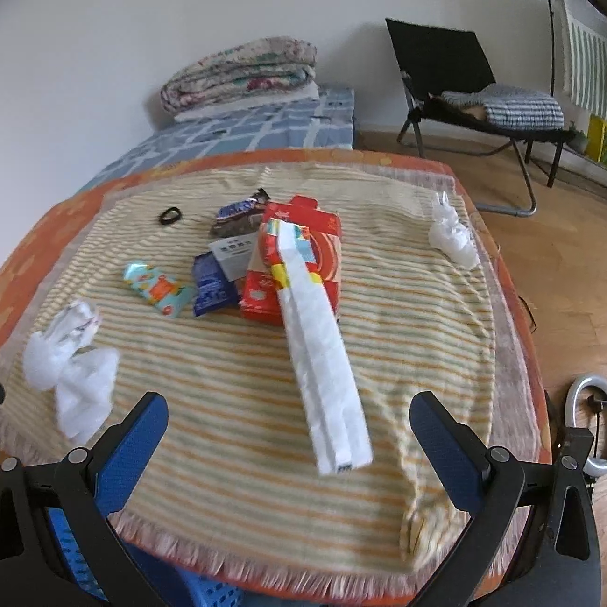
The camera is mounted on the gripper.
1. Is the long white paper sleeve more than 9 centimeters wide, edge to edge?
No.
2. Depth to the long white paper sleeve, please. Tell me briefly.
Its depth is about 18.0 centimeters.
